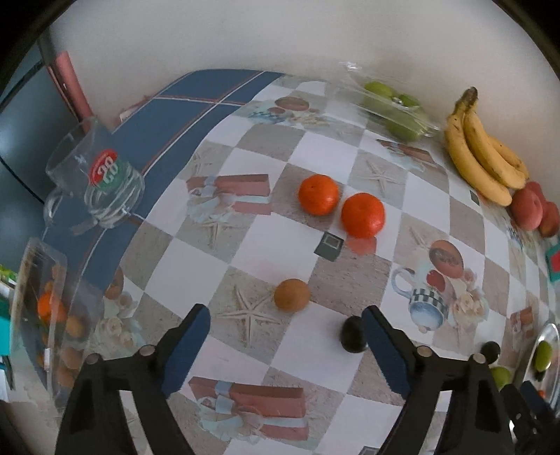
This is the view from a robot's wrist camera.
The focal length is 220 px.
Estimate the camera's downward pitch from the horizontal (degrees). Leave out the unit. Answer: 63
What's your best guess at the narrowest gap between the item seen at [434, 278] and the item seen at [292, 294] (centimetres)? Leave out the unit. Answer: 12.1
